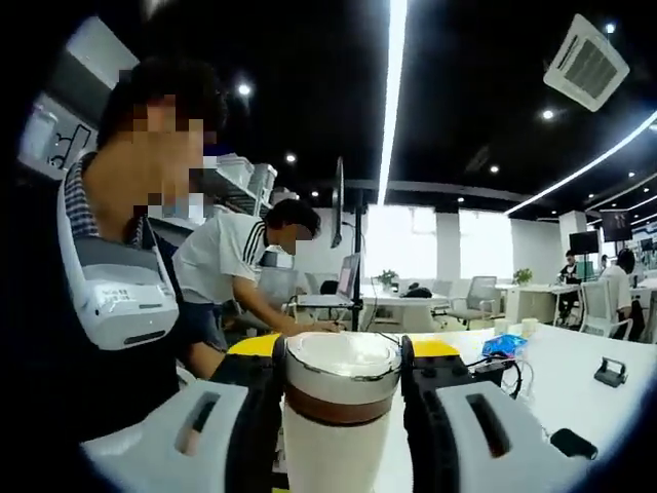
Prompt: From where this photo was taken, how far away is point [432, 256] (meters)? A rough figure will do.
Response: 4.4

Prompt: Distance of point [493, 200] from the lens (meters)? A rough figure will do.
Response: 4.1

Prompt: How far off is point [392, 280] from whoever took this picture (meters)? A rough figure will do.
Response: 2.7

